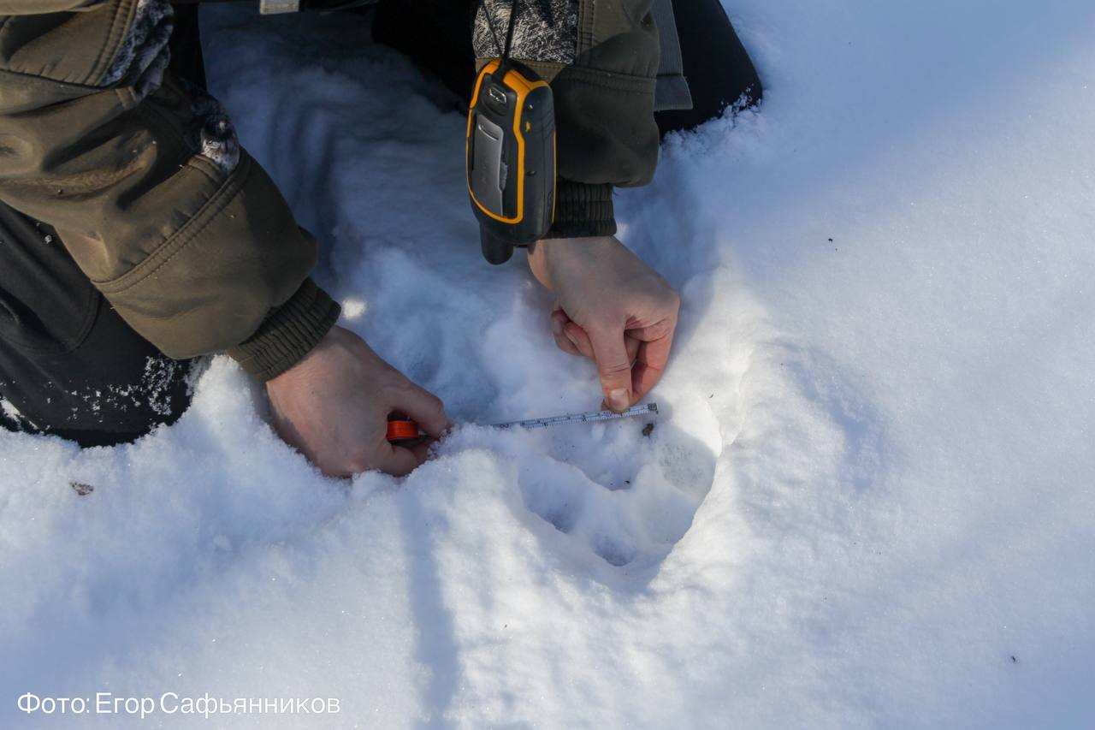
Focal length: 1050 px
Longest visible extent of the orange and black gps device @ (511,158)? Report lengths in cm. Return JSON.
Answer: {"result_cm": 13.9}
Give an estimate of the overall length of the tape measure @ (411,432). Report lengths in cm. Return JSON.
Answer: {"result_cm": 20.5}
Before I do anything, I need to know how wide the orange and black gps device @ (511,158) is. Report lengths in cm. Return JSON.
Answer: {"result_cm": 5.8}
